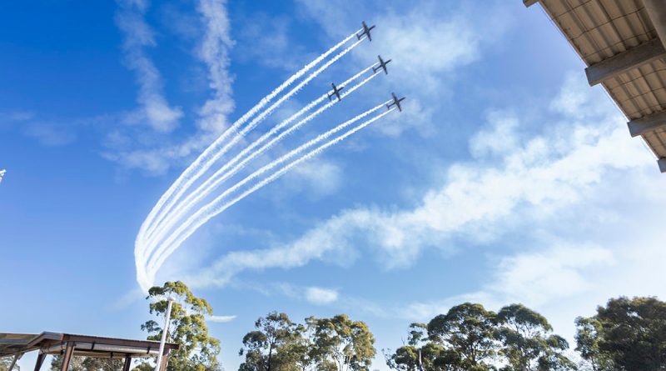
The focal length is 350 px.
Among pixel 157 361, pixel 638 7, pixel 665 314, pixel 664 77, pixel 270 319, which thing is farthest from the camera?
pixel 270 319

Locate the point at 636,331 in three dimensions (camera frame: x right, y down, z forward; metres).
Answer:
(29.18, 14.01, 33.56)

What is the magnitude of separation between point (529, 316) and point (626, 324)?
8.49 meters

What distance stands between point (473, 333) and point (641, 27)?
37.8 meters

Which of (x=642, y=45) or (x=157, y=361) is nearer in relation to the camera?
(x=642, y=45)

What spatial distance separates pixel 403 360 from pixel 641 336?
76.0ft

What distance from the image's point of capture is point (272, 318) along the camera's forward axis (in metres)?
46.7

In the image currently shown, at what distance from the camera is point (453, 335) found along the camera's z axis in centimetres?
3809

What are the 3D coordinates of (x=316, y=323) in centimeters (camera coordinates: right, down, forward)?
(-197, 1678, 4238)

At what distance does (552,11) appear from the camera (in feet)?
18.5

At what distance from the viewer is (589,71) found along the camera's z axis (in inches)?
251

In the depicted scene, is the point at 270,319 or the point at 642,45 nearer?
the point at 642,45

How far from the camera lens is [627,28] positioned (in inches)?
226

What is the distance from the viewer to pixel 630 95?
675cm

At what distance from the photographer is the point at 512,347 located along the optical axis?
36.0m

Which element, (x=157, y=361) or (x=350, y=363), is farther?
(x=350, y=363)

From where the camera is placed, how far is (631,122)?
7160 mm

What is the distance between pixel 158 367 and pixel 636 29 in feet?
52.2

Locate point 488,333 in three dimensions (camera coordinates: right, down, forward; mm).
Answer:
(16335, 15590, 36719)

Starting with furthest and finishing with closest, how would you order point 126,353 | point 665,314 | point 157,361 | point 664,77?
point 665,314, point 126,353, point 157,361, point 664,77

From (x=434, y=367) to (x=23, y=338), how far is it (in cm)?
3328

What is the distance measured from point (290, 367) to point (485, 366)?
22056mm

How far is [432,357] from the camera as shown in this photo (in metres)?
36.9
